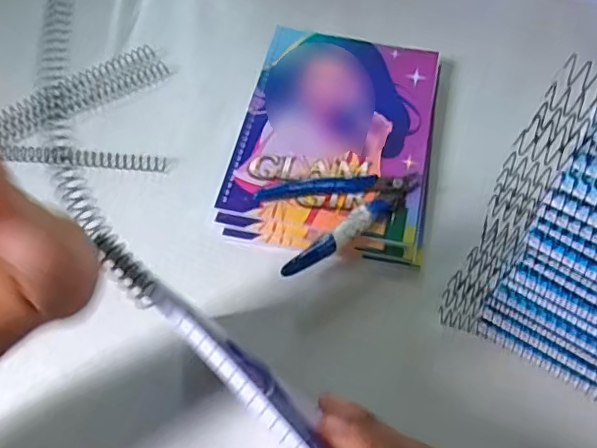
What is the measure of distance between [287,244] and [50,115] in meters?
0.232

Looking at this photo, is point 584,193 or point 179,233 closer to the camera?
point 584,193

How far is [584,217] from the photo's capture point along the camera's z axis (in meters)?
0.273

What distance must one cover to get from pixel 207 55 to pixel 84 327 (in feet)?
0.862

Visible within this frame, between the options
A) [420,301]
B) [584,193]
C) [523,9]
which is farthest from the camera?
[523,9]

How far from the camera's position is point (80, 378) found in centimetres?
37.4

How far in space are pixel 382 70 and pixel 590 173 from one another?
258 millimetres

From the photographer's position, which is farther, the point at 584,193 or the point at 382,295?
the point at 382,295

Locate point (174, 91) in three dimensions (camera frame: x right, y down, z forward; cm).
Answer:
(-10.7, -11.4, 49.1)

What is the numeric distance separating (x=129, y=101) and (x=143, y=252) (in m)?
0.153

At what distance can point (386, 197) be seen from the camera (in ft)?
1.354

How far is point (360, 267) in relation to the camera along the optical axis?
404 mm

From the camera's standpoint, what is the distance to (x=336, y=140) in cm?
45.4

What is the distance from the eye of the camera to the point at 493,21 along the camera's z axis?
55.5 centimetres

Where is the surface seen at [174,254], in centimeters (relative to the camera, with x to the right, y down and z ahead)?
(-8.9, 2.2, 40.8)

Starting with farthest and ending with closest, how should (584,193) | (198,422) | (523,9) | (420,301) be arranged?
(523,9), (420,301), (198,422), (584,193)

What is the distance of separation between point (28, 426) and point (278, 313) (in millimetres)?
168

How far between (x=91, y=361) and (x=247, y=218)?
14.1 centimetres

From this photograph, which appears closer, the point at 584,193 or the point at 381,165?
the point at 584,193

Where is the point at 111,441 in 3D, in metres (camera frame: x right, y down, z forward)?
(-0.115, 0.135, 0.354)

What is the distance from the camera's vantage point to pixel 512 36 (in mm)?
537

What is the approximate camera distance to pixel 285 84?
47.5cm

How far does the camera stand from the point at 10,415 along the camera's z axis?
0.357 meters
